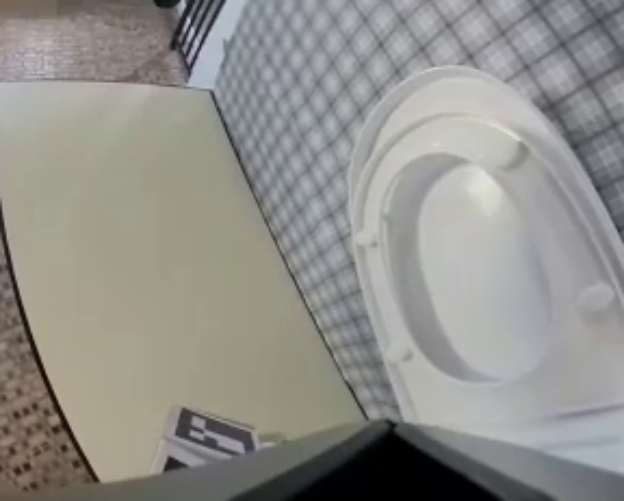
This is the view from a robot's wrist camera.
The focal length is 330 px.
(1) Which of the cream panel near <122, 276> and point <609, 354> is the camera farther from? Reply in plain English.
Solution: the cream panel near <122, 276>
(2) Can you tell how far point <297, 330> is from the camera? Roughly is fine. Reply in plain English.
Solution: Estimated at 1150 mm.
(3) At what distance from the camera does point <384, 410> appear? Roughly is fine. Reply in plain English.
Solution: The camera is 1039 mm from point <384, 410>.
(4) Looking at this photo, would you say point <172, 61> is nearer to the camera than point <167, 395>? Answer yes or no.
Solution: No.
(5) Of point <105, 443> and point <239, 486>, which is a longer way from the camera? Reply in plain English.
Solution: Point <105, 443>, it's more distant.
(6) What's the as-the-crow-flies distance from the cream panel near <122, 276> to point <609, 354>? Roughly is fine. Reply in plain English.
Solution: It's about 1064 mm.
